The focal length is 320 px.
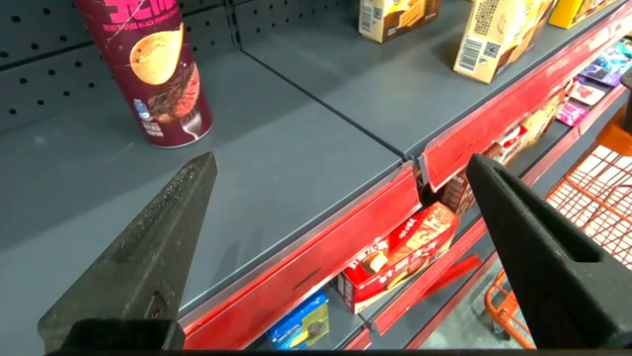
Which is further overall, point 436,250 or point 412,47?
point 436,250

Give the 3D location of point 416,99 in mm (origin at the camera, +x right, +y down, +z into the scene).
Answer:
(101, -83, 325)

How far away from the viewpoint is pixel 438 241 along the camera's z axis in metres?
0.58

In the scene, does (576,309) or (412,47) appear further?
(412,47)

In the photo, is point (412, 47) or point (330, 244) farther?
point (412, 47)

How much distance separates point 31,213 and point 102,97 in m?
0.15

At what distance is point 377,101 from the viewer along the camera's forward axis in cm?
32.5

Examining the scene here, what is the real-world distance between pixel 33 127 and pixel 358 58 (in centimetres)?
34.9

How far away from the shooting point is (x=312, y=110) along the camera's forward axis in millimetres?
318

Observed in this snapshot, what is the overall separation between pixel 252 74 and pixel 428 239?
39.3 centimetres

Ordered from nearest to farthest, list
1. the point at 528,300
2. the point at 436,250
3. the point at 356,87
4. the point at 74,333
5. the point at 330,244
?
the point at 74,333 < the point at 528,300 < the point at 330,244 < the point at 356,87 < the point at 436,250

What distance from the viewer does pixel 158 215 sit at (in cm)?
9.3

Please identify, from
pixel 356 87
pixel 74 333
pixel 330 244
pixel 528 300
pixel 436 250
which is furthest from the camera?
pixel 436 250

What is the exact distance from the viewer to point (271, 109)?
32.2 cm

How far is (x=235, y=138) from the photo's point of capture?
29.4 centimetres

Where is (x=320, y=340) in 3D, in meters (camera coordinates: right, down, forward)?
(0.009, 0.253, 0.520)

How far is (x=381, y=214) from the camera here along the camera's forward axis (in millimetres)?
268

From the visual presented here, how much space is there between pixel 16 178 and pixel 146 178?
11.4cm

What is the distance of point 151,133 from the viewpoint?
0.28m

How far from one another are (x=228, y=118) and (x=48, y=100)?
18.3cm

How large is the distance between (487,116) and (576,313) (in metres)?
0.29

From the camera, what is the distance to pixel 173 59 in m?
0.25

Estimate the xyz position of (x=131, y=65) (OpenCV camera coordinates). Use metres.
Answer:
(-0.137, -0.087, 0.242)
